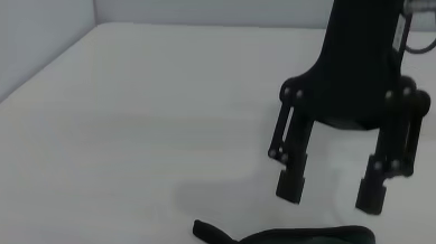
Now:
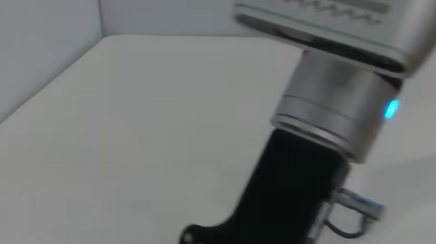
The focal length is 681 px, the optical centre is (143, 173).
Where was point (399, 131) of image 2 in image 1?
hidden
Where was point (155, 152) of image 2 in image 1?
[145, 138]
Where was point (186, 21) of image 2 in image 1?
[178, 11]
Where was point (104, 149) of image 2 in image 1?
[96, 134]
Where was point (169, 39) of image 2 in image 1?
[162, 28]
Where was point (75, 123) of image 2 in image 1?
[68, 109]
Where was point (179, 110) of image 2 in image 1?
[170, 97]
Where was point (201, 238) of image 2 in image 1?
moved
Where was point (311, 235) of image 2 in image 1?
moved
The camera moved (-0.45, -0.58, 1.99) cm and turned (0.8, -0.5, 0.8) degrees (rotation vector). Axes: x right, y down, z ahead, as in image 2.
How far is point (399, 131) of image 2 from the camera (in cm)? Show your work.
Same point in image 1: hidden, so can't triangulate
Estimated depth ~ 67.1 cm
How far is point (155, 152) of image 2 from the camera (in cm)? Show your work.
Same point in image 1: (145, 138)
Lens distortion: small
With the camera's turn undone = (145, 138) rotated by (-0.8, 0.5, -0.8) degrees = (151, 147)
Shift in y = 147 - 152 = -5 px, too small to triangulate
Estimated depth ~ 66.7 cm
